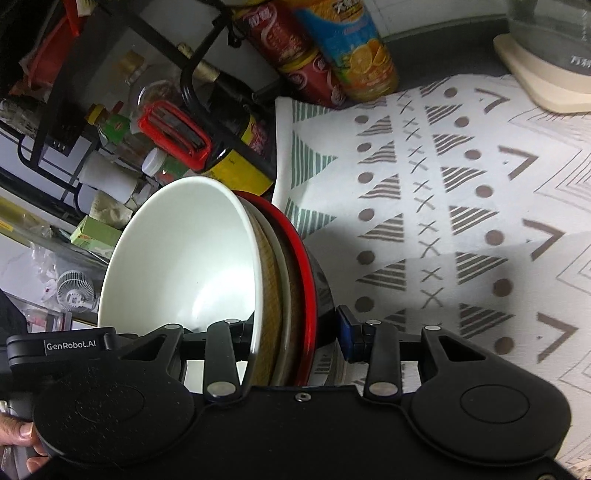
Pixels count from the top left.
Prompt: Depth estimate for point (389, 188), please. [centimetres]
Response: approximately 25.8 centimetres

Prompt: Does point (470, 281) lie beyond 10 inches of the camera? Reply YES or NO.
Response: NO

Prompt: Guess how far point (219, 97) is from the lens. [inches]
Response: approximately 10.0 inches

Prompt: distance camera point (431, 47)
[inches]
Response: approximately 10.6 inches

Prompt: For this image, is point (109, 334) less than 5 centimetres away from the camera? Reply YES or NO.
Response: NO

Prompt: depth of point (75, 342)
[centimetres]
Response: approximately 10.9 centimetres

